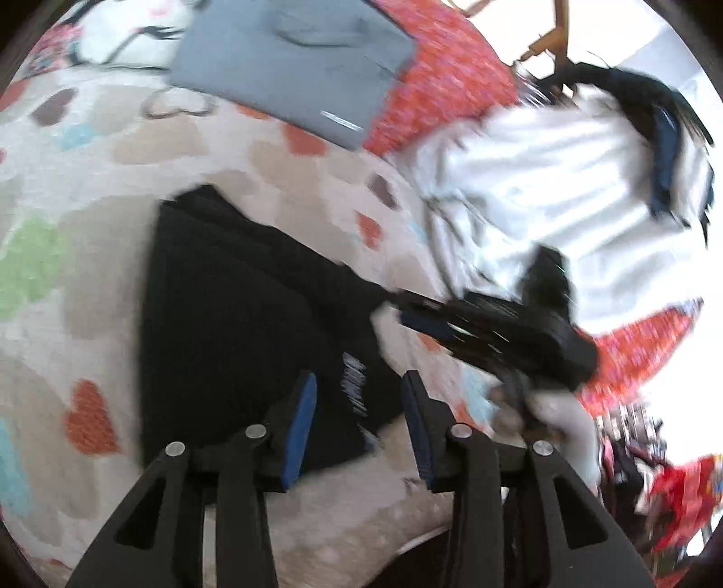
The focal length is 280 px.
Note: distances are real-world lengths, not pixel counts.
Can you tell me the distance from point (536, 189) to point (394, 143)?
0.344 m

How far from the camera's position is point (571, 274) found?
0.431 meters

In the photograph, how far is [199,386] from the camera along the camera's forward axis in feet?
0.483

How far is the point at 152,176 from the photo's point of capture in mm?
184

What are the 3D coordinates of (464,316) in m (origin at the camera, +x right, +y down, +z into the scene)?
(0.078, 0.009, 0.197)

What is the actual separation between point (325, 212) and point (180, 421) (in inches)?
11.01

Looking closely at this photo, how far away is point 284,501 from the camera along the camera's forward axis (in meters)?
0.149

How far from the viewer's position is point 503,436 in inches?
6.85

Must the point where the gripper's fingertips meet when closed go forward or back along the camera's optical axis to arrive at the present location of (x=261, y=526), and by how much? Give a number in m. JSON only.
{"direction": "back", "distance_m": 0.087}

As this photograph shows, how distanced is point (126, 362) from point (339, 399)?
16.0 centimetres

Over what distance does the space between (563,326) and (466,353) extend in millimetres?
115

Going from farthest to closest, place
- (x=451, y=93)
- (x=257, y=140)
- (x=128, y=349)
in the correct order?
(x=451, y=93) > (x=257, y=140) > (x=128, y=349)

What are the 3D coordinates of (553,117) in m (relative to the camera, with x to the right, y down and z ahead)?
(0.457, -0.443, 0.425)

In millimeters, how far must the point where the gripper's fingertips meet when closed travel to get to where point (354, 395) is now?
103

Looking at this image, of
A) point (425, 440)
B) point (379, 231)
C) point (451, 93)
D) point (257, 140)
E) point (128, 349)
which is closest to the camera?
point (425, 440)

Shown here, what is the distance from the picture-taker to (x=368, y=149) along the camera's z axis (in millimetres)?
585

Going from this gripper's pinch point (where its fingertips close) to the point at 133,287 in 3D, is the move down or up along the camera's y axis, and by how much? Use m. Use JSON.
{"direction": "up", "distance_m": 0.046}

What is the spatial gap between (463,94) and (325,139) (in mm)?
359

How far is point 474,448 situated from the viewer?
0.065m

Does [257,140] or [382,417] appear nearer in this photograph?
[382,417]

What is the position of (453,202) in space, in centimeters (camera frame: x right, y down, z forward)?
(19.2, -20.9, 52.3)

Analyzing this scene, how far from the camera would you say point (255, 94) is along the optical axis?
0.311 meters

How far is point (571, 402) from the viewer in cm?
14.4

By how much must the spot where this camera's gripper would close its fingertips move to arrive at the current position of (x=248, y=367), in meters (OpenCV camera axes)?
(-0.076, 0.009, 0.045)

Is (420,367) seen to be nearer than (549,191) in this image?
Yes

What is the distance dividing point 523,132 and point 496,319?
0.536 metres

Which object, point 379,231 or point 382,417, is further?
point 379,231
